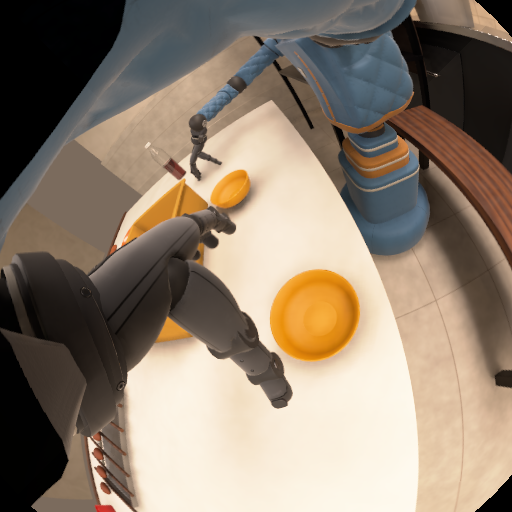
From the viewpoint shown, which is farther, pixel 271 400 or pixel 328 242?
pixel 328 242

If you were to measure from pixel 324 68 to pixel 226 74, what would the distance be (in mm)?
2138

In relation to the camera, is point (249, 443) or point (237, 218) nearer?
point (249, 443)

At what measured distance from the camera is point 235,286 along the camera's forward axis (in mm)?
449

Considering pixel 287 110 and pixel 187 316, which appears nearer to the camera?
pixel 187 316

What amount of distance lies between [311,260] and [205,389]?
351 millimetres

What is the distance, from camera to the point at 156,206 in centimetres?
66.5

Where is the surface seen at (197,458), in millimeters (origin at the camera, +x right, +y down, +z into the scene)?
(-131, 452, 278)

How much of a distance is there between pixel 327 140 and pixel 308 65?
151.3 centimetres

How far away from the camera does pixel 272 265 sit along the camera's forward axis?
42.0 centimetres

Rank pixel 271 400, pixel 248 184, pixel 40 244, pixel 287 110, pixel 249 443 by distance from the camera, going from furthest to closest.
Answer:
pixel 40 244, pixel 287 110, pixel 248 184, pixel 249 443, pixel 271 400

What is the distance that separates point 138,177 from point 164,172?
1.516 ft

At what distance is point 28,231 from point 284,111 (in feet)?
19.77

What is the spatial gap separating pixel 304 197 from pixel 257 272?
208mm

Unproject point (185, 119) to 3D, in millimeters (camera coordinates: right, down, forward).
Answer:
(-903, -1748, 2084)

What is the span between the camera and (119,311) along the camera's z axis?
0.05 meters

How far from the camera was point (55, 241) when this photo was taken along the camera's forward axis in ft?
10.96

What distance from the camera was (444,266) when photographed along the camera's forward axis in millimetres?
745

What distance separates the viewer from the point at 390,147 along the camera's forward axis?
0.60 metres

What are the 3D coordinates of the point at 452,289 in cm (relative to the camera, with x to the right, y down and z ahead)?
(99.7, 17.0, 67.6)

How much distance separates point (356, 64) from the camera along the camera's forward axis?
0.30 m

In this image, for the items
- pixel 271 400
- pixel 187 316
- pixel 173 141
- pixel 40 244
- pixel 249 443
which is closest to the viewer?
pixel 187 316

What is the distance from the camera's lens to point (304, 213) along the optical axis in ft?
1.43
